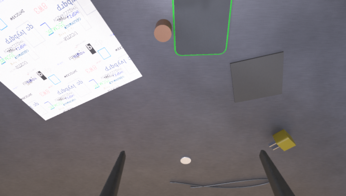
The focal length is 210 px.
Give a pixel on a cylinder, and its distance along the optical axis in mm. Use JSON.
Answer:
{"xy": [163, 30], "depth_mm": 265}

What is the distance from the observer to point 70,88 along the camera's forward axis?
349 millimetres

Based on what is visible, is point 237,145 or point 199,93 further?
point 237,145

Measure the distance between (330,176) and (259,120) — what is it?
0.864 ft

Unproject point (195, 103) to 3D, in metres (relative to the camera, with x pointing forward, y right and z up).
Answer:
(0.363, 0.038, -0.009)

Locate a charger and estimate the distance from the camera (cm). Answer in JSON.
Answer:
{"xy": [282, 141], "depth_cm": 38.1}

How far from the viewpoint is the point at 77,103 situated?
1.206 ft

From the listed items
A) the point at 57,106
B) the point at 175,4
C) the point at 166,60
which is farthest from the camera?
the point at 57,106

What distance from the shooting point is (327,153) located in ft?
1.426

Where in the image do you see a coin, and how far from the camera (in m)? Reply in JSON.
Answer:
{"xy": [185, 160], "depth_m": 0.451}

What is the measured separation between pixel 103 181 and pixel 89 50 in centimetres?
33.9

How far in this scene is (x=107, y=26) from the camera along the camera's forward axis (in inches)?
11.32

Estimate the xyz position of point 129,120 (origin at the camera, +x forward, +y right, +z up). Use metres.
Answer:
(0.390, -0.080, -0.042)

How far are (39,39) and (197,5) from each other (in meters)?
0.225

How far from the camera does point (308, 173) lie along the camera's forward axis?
47.6cm

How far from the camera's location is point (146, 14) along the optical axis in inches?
10.92

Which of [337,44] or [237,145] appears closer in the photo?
[337,44]

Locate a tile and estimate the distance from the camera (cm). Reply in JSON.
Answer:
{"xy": [257, 77], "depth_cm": 32.8}

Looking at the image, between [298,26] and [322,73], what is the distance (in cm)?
9.4

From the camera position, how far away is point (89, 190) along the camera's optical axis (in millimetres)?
531

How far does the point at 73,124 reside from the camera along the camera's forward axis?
1.301 ft
